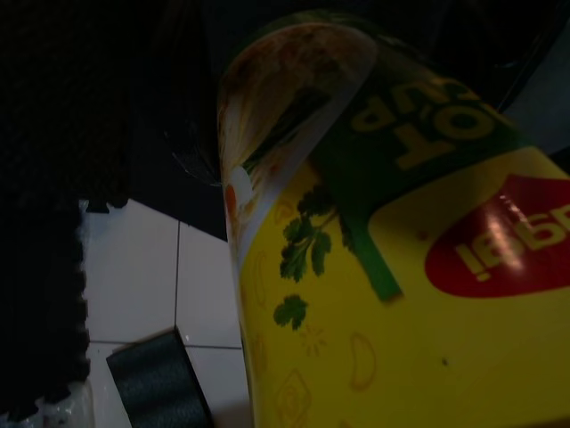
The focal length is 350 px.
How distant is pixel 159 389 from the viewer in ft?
2.226

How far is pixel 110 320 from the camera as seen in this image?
2.214 ft

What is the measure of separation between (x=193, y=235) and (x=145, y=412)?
13.81 inches

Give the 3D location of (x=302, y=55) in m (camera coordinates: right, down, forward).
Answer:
(0.004, -0.034, 0.073)

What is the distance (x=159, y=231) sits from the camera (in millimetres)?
646

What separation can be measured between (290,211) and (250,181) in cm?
1.3

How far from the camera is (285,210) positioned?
2.42 inches

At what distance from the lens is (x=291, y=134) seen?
6.5 centimetres

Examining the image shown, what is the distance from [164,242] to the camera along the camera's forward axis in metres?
0.646

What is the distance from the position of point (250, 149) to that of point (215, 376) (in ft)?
2.269

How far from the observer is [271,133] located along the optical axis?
69mm

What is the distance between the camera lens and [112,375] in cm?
67.0

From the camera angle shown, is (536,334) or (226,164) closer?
(536,334)

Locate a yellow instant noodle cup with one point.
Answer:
[401,268]

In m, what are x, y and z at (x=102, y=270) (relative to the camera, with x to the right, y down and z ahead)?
(-0.337, 0.094, 0.653)

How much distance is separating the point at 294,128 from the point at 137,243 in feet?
2.117

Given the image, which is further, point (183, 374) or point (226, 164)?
point (183, 374)
